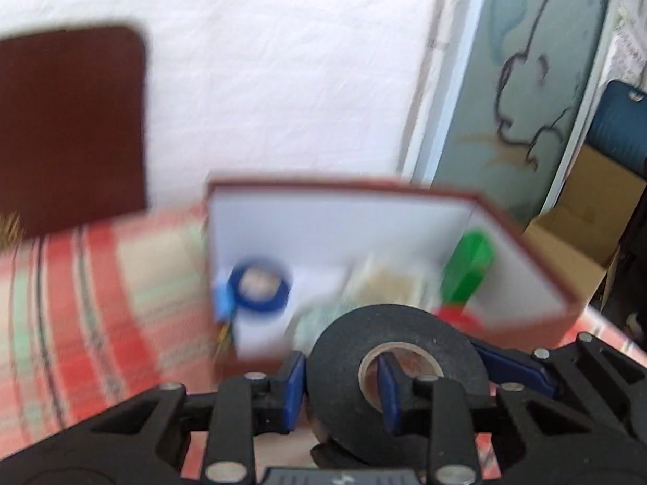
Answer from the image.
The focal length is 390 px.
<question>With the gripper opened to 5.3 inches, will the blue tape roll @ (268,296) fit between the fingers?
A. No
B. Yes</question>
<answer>B</answer>
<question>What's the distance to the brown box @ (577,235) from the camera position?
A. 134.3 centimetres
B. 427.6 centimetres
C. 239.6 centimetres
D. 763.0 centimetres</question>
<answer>A</answer>
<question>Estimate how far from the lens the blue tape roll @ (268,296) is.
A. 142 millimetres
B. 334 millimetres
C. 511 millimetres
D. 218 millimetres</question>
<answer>B</answer>
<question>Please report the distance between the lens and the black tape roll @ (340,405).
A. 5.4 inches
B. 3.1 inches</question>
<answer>A</answer>
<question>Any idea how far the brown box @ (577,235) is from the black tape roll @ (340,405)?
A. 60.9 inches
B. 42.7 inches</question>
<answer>A</answer>
